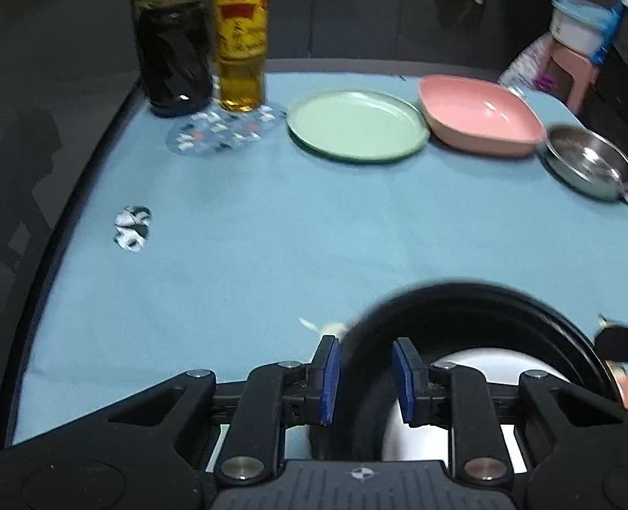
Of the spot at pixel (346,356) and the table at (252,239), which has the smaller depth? the spot at pixel (346,356)
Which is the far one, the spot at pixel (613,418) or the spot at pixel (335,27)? the spot at pixel (335,27)
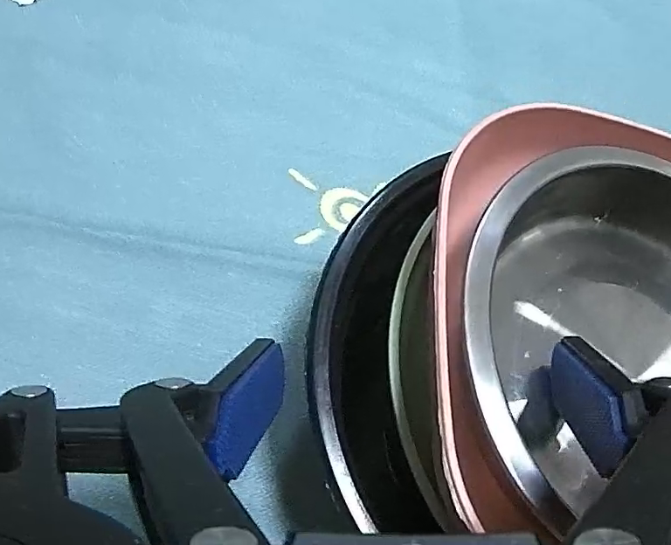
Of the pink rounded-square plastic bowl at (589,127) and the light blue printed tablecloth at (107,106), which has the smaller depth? the pink rounded-square plastic bowl
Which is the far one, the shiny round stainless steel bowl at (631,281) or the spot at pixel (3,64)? the spot at pixel (3,64)
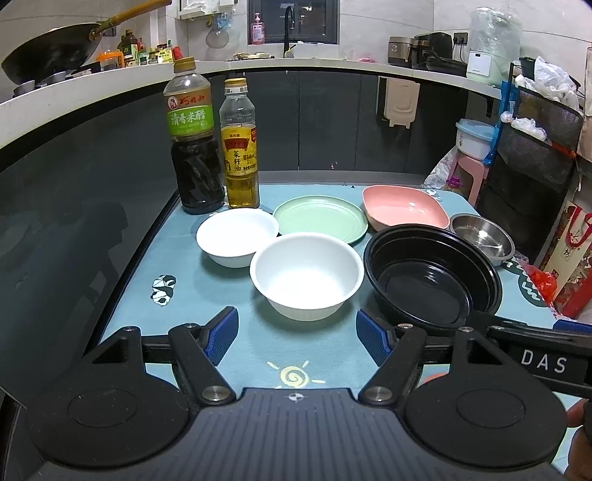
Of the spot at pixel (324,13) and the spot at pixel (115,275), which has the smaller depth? the spot at pixel (115,275)
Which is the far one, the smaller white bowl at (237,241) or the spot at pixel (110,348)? the smaller white bowl at (237,241)
